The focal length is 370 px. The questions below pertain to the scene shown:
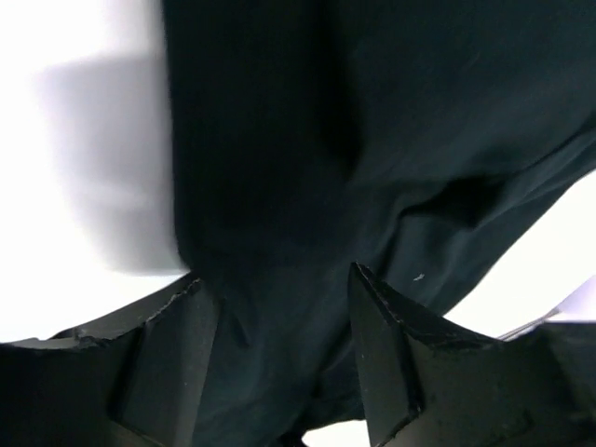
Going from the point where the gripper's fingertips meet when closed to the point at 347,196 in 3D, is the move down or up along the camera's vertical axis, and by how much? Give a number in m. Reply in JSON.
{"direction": "up", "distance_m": 0.028}

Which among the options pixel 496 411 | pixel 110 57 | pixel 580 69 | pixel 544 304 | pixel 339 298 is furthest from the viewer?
pixel 544 304

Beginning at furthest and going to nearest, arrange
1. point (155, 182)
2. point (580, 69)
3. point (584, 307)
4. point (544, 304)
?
point (584, 307), point (544, 304), point (580, 69), point (155, 182)

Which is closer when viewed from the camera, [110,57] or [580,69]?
[110,57]

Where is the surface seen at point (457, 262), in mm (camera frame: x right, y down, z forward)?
(106, 23, 241)

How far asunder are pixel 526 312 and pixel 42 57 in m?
0.60

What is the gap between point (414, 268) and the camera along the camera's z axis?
21.5 cm

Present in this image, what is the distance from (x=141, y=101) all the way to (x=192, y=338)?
69mm

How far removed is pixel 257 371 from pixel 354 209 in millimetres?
126

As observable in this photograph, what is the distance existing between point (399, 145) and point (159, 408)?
110 mm

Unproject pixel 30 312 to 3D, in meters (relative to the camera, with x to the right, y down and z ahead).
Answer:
(-0.091, 0.029, 0.123)

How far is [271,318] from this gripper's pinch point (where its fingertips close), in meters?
0.05

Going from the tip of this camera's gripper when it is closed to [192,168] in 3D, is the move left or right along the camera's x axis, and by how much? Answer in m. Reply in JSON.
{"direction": "left", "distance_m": 0.026}

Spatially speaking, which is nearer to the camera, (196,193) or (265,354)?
(196,193)

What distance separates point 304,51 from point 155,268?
9.0 cm

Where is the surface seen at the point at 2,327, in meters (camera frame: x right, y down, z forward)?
(-0.099, 0.034, 0.122)

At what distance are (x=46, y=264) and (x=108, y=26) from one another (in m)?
0.07

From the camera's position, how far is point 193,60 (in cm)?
9.0

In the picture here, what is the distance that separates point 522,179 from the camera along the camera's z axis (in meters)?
0.19

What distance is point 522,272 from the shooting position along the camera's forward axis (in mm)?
361

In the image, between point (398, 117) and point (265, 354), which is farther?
point (265, 354)

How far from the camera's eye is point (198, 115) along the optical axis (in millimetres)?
101

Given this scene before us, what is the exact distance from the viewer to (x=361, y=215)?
0.509ft

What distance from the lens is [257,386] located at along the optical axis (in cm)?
24.1

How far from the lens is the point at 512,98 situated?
0.14 metres

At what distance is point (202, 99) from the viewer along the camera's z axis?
9.8cm

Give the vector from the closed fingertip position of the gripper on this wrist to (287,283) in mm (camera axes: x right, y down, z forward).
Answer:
(1, 9, 19)
